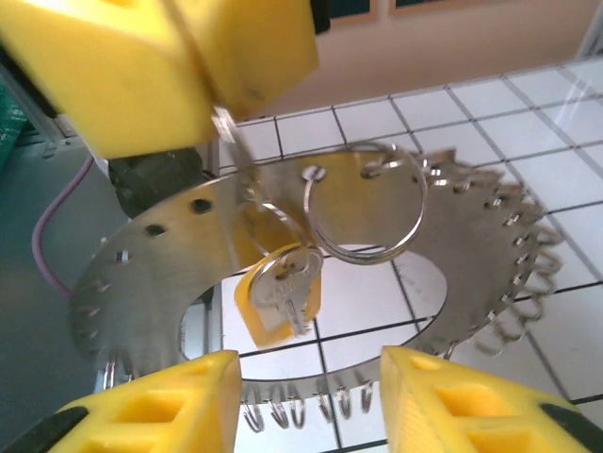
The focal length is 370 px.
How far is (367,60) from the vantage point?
0.659 m

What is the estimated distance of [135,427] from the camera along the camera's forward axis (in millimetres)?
59

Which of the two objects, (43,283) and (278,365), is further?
(43,283)

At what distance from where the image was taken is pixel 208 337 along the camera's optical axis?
39.1 centimetres

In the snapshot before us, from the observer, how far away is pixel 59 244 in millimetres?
500

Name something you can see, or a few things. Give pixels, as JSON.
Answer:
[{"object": "keyring", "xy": [420, 203]}, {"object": "flat perforated plate", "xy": [160, 255]}]

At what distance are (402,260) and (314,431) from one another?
20.4 centimetres

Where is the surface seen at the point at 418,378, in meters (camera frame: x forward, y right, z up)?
(0.072, 0.023, -0.029)

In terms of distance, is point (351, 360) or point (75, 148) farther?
point (75, 148)

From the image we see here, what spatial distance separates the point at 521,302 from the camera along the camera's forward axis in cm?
37.7

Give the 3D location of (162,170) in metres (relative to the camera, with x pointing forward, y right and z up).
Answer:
(0.367, -0.137, 0.059)

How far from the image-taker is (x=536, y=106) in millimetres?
580

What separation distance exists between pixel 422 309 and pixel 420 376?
1.093ft

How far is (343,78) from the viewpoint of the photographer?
2.210 feet

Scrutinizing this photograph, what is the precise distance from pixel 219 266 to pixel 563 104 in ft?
2.193

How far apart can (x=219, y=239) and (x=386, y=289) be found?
0.326m

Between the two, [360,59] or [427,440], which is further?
[360,59]

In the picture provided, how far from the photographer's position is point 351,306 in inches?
15.61
